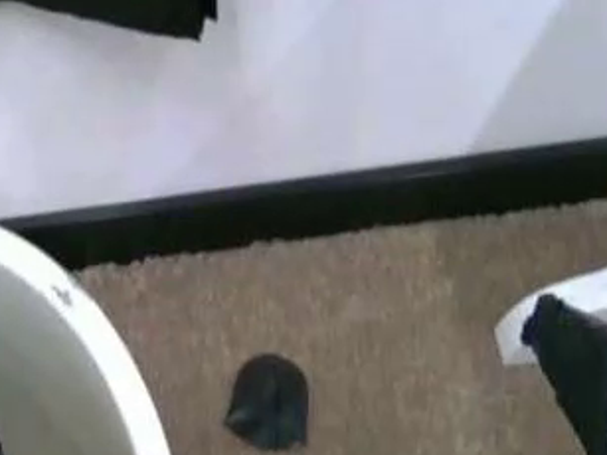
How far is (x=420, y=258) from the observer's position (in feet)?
1.882

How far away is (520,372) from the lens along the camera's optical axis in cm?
53.0

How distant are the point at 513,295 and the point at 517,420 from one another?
85 mm

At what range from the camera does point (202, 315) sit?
1.757ft

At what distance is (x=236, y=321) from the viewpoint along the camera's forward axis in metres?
0.535

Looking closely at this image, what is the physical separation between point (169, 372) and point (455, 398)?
22.4 centimetres

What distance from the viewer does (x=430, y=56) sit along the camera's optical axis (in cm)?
49.3

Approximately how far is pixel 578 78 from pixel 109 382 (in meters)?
0.440

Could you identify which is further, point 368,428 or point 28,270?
point 368,428

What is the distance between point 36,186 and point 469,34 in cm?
33.5

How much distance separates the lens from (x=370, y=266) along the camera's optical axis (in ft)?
1.862

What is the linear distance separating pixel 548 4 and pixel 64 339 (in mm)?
390

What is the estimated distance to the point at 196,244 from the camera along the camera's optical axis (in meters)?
0.554

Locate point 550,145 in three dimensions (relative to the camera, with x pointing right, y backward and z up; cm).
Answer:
(19.7, -57.3, 4.8)

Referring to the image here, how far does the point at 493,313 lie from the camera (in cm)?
55.2

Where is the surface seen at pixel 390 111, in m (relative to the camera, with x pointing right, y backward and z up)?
(0.063, -0.518, 0.065)

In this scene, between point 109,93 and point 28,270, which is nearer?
point 28,270

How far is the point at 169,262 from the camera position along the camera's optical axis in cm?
55.6

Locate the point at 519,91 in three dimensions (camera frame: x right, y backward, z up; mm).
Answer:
(158, -529, 75)

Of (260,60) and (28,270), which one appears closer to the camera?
(28,270)

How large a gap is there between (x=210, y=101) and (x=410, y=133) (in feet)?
0.529
